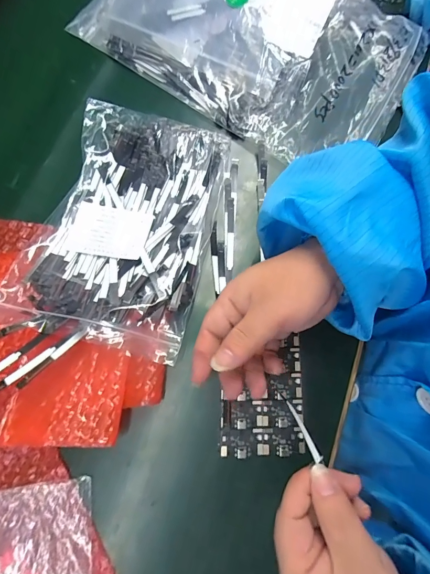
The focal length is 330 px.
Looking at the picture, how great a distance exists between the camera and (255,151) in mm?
356

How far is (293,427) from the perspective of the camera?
0.296 meters

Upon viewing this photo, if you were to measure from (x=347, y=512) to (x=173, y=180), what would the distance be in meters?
0.296

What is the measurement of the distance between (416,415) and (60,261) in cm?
31.5

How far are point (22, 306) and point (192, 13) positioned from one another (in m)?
0.335

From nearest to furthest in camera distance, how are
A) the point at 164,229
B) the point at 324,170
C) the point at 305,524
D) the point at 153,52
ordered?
the point at 305,524, the point at 324,170, the point at 164,229, the point at 153,52

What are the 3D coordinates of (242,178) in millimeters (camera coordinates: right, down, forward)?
(30, -115, 343)

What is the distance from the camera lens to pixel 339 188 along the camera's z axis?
0.200 metres

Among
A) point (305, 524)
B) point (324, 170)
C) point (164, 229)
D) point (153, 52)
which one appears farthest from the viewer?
point (153, 52)

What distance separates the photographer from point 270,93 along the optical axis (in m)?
0.337

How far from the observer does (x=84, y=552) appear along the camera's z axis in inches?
10.97

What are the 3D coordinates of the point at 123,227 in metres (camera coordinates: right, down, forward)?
(-0.084, -0.057, 0.322)

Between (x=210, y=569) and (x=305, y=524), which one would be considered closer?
(x=305, y=524)

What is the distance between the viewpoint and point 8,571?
0.906 feet

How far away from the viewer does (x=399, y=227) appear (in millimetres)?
207

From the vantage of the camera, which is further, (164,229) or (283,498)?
(164,229)

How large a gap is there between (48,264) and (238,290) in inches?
7.34

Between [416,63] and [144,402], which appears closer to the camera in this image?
[144,402]

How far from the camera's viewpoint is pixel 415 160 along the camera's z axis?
198 mm

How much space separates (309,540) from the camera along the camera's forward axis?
0.615ft

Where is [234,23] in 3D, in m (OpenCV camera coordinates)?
(0.021, -0.276, 0.332)

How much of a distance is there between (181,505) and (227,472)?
0.143 feet

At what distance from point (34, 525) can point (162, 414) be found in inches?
4.61
